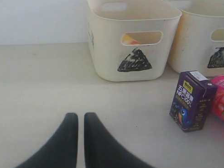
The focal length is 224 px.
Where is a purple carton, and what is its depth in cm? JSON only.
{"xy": [191, 101], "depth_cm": 34.7}
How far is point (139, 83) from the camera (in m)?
0.50
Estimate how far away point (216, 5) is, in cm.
61.9
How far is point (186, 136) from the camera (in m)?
0.37
